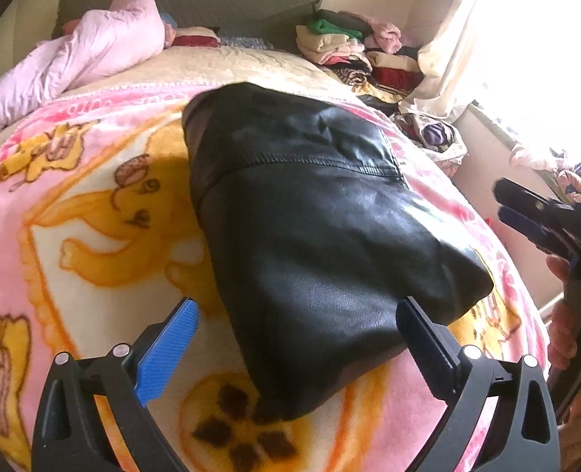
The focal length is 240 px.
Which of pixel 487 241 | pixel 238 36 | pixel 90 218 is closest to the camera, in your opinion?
pixel 90 218

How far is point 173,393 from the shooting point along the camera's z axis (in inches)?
4.94

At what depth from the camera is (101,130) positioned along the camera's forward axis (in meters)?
0.287

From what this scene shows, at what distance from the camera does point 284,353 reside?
0.335 feet

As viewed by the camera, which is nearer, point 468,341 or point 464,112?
point 468,341

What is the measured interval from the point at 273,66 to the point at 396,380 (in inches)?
46.55

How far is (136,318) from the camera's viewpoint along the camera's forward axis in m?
0.151

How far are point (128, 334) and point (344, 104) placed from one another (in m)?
0.742

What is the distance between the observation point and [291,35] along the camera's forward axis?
141.2cm

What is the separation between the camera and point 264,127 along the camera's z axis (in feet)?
0.613

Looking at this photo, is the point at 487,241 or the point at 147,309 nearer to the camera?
the point at 147,309

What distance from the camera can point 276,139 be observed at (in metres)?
0.182

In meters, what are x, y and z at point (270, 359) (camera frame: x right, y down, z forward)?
(-0.010, 0.057, 0.103)

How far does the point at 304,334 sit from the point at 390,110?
1.779m

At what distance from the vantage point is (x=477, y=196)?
1327 mm

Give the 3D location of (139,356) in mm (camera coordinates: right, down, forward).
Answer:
(-51, 40, 63)

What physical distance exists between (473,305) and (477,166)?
67.63 inches

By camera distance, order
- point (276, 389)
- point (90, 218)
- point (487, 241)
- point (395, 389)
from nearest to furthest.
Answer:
point (276, 389), point (395, 389), point (90, 218), point (487, 241)

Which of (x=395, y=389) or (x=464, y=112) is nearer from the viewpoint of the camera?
(x=395, y=389)

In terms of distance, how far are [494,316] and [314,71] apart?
1.238 m

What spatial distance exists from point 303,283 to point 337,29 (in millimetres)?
1732

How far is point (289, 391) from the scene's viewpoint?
0.095 m

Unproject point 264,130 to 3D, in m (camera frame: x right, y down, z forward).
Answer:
(-0.022, -0.086, 0.185)
